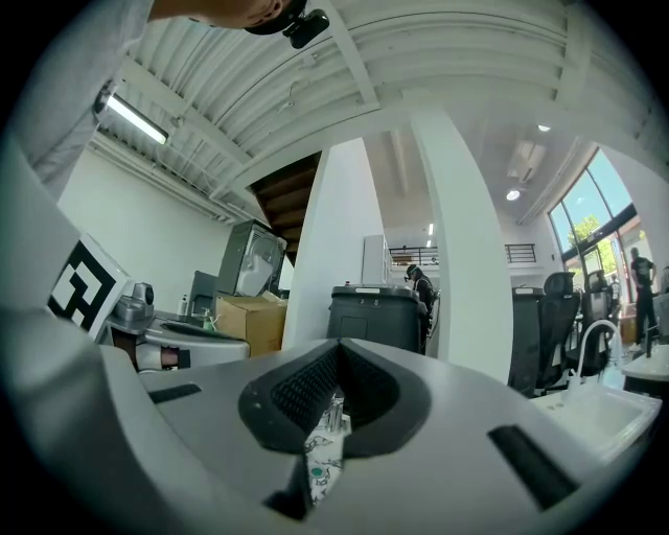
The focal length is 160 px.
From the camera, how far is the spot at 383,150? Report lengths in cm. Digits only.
387.6

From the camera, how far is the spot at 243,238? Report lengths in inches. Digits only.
61.4

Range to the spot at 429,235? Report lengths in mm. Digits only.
5544

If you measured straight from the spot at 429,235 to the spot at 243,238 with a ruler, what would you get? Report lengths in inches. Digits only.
237.0

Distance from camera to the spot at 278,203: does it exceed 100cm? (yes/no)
Yes

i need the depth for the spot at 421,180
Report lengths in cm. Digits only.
457.7

